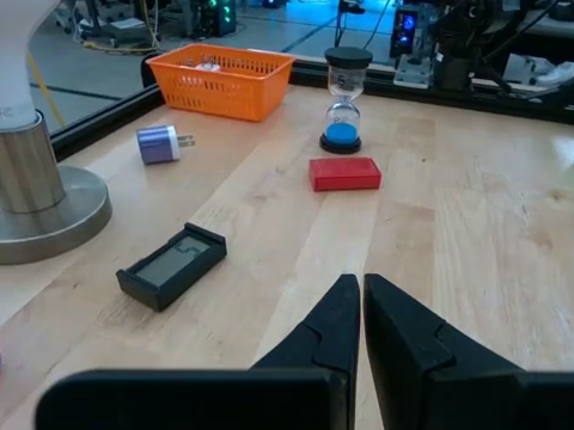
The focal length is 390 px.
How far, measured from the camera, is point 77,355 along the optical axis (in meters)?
0.21

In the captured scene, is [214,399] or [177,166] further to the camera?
[177,166]

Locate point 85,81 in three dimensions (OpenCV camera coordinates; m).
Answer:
(-1.467, -0.978, 2.980)

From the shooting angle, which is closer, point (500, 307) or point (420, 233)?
point (500, 307)

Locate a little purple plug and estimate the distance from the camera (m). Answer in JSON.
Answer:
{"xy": [158, 145], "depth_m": 0.370}

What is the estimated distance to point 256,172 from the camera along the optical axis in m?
0.37

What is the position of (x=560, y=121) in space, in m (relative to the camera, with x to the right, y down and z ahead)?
(0.376, -0.130, 0.498)

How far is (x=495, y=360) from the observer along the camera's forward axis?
0.190ft

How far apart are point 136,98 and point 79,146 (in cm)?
10.4

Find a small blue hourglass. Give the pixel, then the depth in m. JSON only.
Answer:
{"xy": [344, 102], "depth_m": 0.394}

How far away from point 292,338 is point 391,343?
0.072 feet

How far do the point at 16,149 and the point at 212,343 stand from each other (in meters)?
0.17

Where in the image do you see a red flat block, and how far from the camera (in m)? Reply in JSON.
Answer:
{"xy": [344, 176], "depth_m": 0.341}

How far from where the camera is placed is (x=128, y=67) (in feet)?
10.77

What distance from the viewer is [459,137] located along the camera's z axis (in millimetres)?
451

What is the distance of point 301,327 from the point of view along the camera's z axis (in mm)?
73

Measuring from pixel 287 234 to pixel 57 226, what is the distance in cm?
15.7

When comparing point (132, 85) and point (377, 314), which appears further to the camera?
point (132, 85)

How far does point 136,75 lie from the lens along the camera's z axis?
3.11 meters

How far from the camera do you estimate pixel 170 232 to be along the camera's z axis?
0.30m
